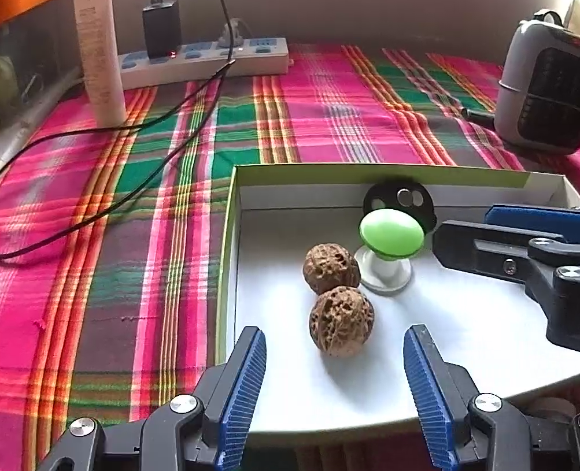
whats closer to the camera point <67, 412> or point <148, 19>
Reply in plain English.
Answer:
Closer: point <67, 412>
Depth reading at point <439, 410>? In centimeters, please. Reply in plain English.
Answer:
The depth is 7.2 centimeters.
Point <477, 108> and point <102, 306>: which is further from the camera? Reply in plain English.
Answer:
Point <477, 108> is further away.
is point <263, 304> closer than 9 centimeters to the camera
True or false?
Answer:
False
How far does point <420, 315> lie from the point of view of this shot? In centimeters, please. Reply in plain English.
Answer:
Point <420, 315> sits about 17.3 centimeters away.
